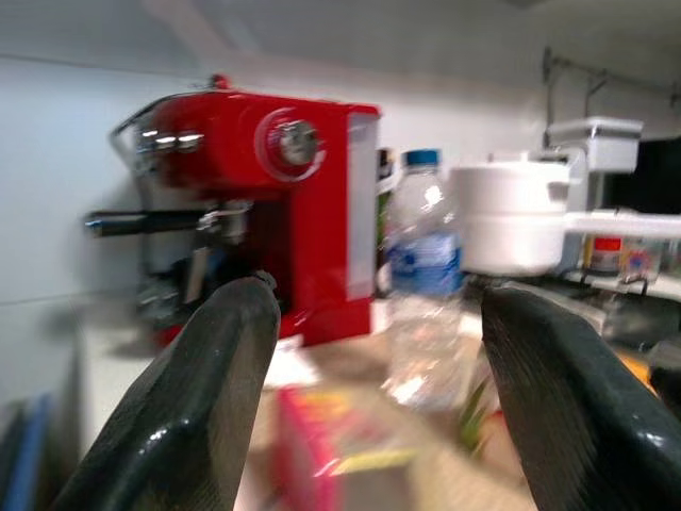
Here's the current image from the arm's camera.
need distance the spot at pixel (483, 217) to the pink box @ (318, 435)
(Unit: m) -> about 0.538 meters
In this image, which is closer: the spot at pixel (270, 310) or the spot at pixel (384, 437)? -> the spot at pixel (270, 310)
Which of the pink box @ (318, 435) and the spot at pixel (350, 201) is the camera farther from? -> the spot at pixel (350, 201)
For this image, determine the depth of the spot at pixel (346, 118). (Unit: m) -> about 0.491 meters
Estimate, in the real 3D scene, the distance from the spot at pixel (270, 310) to the spot at pixel (346, 118). (Unit: m) -> about 0.435 meters
Depth reading at the spot at pixel (448, 367), in m? -> about 0.370 meters
What depth does the camera see the spot at pixel (483, 217) at, in m? -> about 0.684 meters
